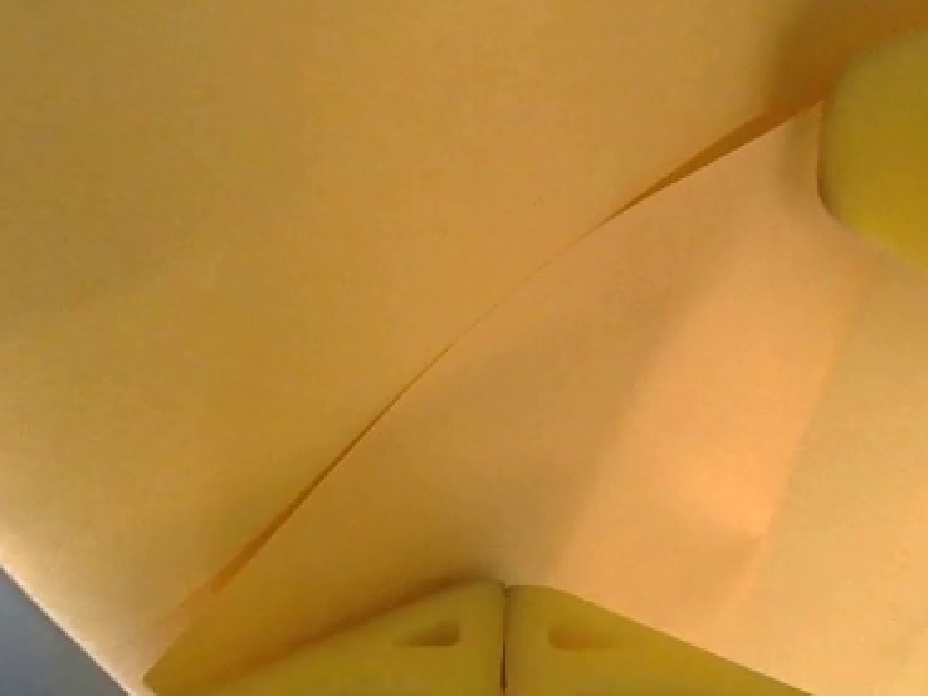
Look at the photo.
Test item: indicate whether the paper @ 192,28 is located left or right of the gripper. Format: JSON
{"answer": "left"}

